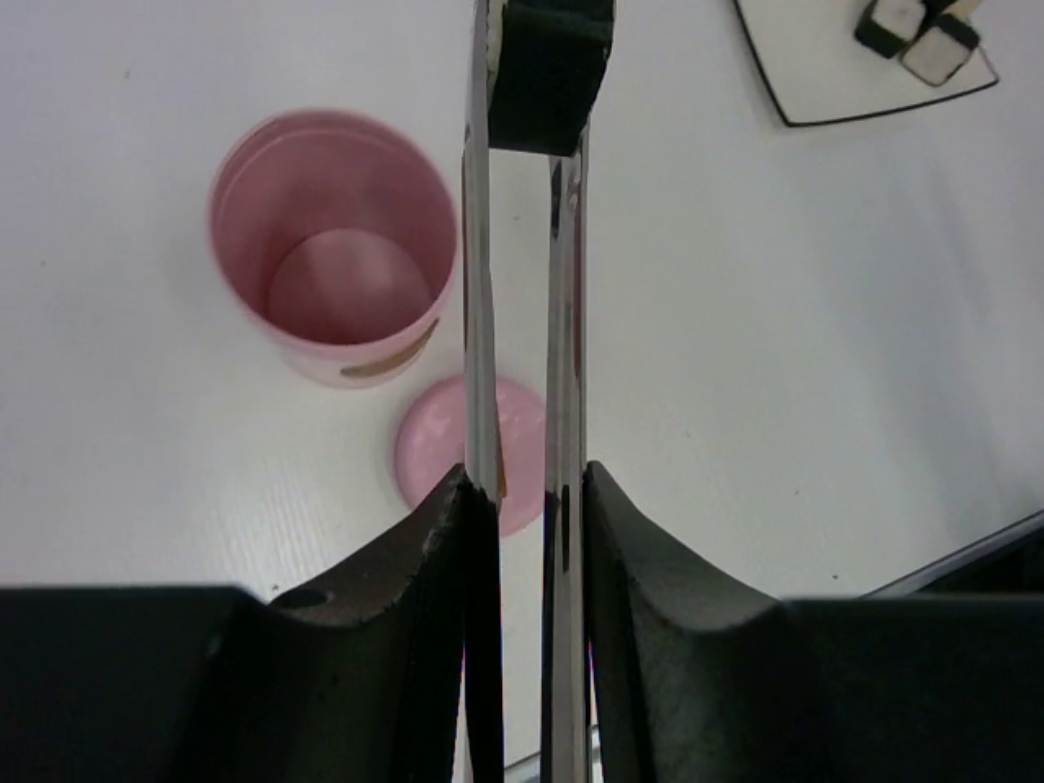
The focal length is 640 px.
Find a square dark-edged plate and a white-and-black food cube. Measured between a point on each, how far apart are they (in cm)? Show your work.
Square dark-edged plate: pixel (824, 80), depth ≈ 51.2 cm
White-and-black food cube: pixel (948, 44), depth ≈ 49.1 cm
Gap across the image ≈ 8.9 cm
Depth gap = 51.2 - 49.1 = 2.1 cm
Total distance = √(gap across the image² + depth gap²) = √(8.9² + 2.1²) = 9.1 cm
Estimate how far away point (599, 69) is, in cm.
13.7
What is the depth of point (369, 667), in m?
0.051
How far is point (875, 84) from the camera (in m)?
0.523
